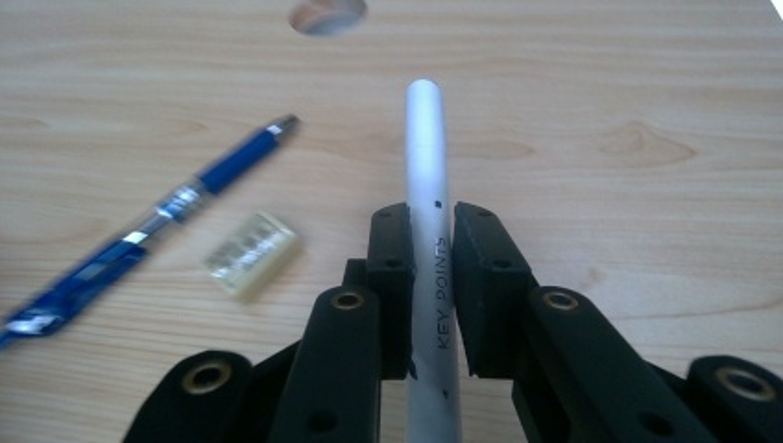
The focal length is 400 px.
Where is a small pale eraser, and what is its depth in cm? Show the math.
Pixel: (252, 255)
Endpoints: (221, 286), (284, 223)
Span in the image = sqrt((284 - 221)^2 + (286 - 223)^2) = 89 px
Physical span ≈ 3.2 cm
Depth = focal length * physical span / span in the image = 400 * 3.2 / 89 = 14.4 cm
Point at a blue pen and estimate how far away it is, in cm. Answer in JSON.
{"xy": [61, 301], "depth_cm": 15.2}
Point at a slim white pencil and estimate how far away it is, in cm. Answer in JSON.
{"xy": [433, 379], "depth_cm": 8.5}
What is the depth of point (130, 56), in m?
0.249
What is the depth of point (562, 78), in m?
0.202
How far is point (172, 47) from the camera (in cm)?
24.9
